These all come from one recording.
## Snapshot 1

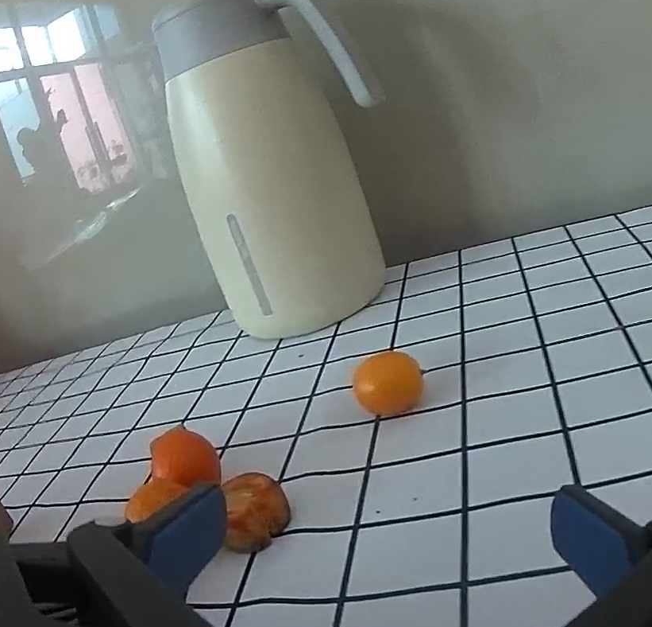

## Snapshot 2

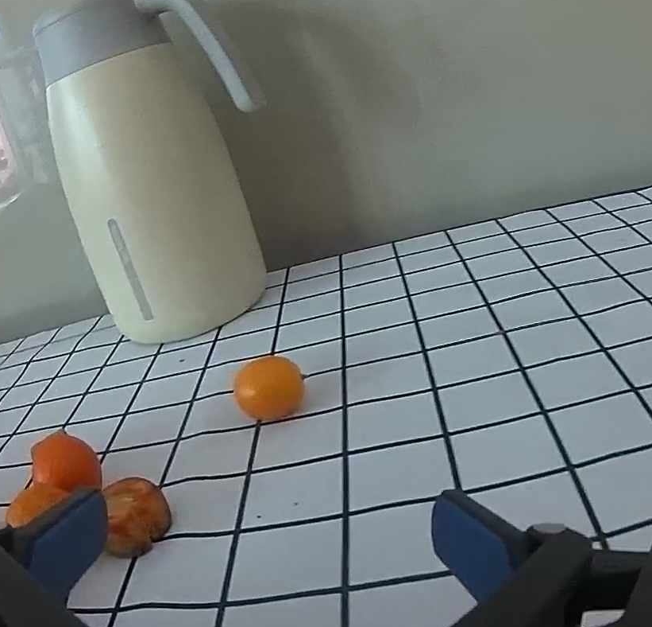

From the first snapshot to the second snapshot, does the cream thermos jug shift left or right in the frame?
left

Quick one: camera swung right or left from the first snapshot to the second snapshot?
right

